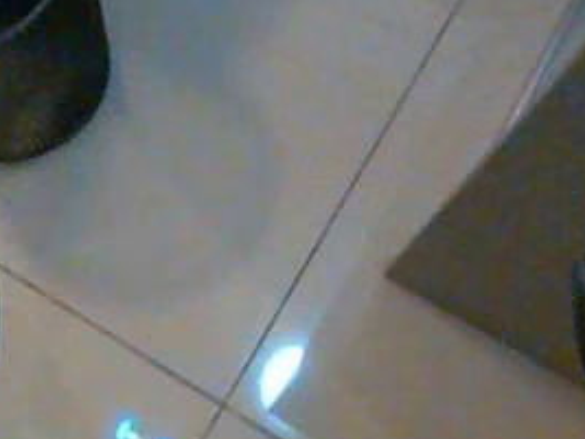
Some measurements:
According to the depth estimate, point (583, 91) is 37.9 centimeters from the camera.
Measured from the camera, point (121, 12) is 83.9 centimeters away.
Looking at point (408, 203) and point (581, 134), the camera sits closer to point (581, 134).
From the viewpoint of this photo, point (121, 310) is 77.4 centimeters away.
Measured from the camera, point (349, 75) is 84.0 centimeters away.
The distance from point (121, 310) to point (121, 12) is 28.7 centimeters.
